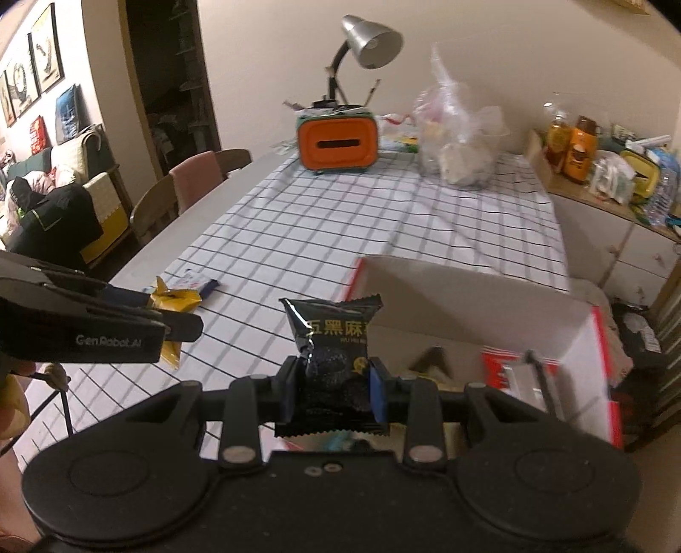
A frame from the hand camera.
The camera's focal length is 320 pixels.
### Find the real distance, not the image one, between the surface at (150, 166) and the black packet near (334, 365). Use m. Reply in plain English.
The distance is about 2.45 meters.

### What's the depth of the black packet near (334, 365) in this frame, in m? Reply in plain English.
I'd estimate 0.13 meters.

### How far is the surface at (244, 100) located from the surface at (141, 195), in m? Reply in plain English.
My estimate is 1.33 meters.

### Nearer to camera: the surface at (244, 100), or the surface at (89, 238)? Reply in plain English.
That's the surface at (244, 100).

